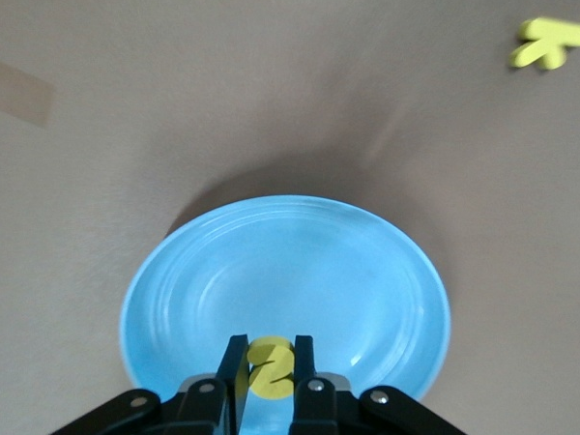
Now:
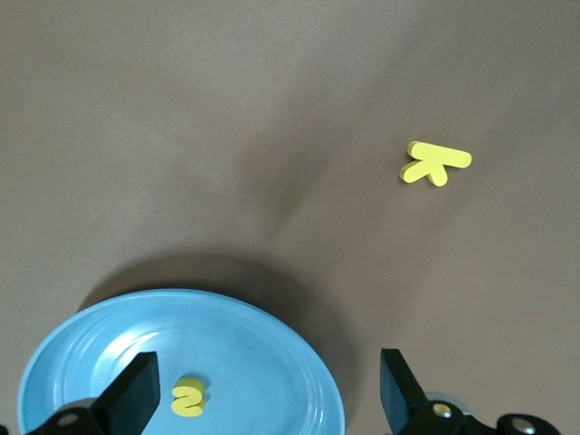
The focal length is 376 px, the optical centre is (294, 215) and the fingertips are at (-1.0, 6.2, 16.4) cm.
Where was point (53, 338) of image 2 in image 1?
[146, 268]
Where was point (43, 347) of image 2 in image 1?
[137, 278]
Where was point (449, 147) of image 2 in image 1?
[567, 23]
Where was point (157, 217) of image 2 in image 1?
[242, 129]
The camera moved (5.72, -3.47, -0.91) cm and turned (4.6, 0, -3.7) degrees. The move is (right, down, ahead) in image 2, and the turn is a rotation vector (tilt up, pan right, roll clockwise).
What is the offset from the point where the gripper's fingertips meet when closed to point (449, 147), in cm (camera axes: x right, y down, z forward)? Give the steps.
Same point in image 1: (567, 23)
Lens distortion: small
With the camera's turn undone = (567, 23) rotated by (-4.6, 0, 3.7) degrees = (568, 77)
Disparity in x = 568 - 449 = 119 px
Pixels from centre = 568 - 294 = 274 px
Depth = (focal length * move right - pixels from centre * move ahead) / disparity = (376 * 5.72 - 274 * (-0.91)) / 119 = (2150.72 - (-249.34)) / 119 = 2400.06 / 119 = 20.2 cm
Right of the camera = (x - centre x) * depth / focal length = (449 - 294) * 20.2 / 376 = 8.3 cm
Down from the camera = (y - centre y) * depth / focal length = (147 - 215) * 20.2 / 376 = -3.7 cm
Offset = (right, down, depth) - fingertips = (8.3, -3.7, 20.2) - (-1.0, 6.2, 16.4) = (9.3, -9.9, 3.8) cm
Between the fingers? no
